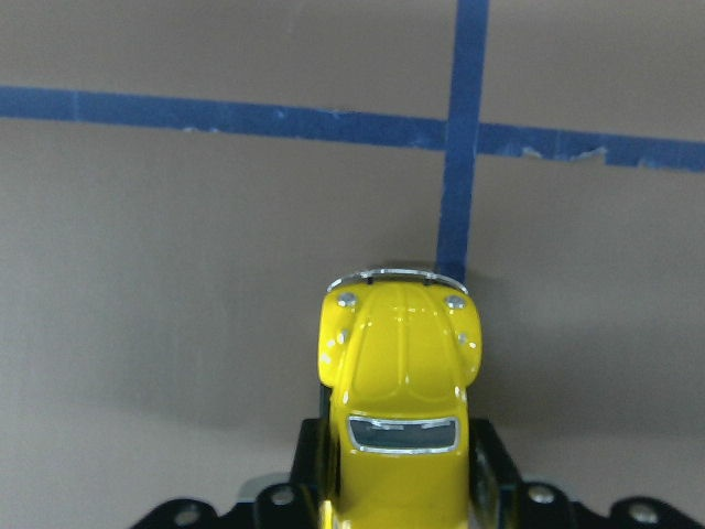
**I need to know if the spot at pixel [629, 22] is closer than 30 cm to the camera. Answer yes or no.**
Yes.

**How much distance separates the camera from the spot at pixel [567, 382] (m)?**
Approximately 0.170 m.

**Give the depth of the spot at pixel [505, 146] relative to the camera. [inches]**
Approximately 6.4 in.

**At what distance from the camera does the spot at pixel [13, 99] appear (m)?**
Approximately 0.160 m.

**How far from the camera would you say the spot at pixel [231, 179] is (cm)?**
Approximately 16.3 cm.

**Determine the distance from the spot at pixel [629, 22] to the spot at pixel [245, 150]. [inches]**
Approximately 5.1 in.

